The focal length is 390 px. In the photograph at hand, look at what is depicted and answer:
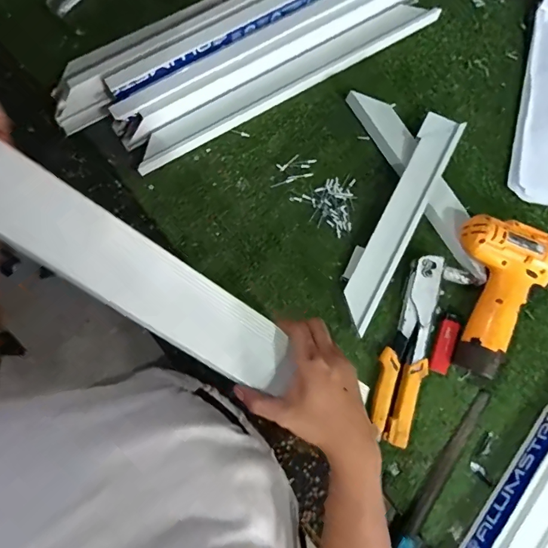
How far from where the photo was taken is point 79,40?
0.608m

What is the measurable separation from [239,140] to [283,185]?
98 millimetres

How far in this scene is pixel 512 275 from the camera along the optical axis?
498 mm

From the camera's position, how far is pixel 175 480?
266 mm

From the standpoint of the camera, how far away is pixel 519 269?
50.0 cm

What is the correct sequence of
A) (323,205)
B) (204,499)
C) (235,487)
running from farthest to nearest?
(323,205) → (235,487) → (204,499)

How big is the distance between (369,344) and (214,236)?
25.9 centimetres

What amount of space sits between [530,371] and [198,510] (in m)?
0.468

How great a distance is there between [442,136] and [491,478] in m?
0.443

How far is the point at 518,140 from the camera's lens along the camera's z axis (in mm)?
584

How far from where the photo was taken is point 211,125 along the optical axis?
57.3 cm

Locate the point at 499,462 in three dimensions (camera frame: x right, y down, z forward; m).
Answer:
(0.283, 0.237, 0.507)

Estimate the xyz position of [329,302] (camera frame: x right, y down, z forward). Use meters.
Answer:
(0.075, 0.039, 0.537)

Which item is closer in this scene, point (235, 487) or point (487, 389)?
point (235, 487)

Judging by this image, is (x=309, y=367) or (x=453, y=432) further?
(x=453, y=432)

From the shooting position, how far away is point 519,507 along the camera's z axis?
1.494 ft

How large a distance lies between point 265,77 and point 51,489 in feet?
1.838

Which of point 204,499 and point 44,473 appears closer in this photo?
point 44,473

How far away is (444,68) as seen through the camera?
2.019 feet

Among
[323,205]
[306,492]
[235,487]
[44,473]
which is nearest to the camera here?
[44,473]

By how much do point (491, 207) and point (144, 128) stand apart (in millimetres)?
502

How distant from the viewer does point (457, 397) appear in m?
0.522

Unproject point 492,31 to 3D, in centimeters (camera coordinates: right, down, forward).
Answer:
(34.2, -38.2, 62.7)
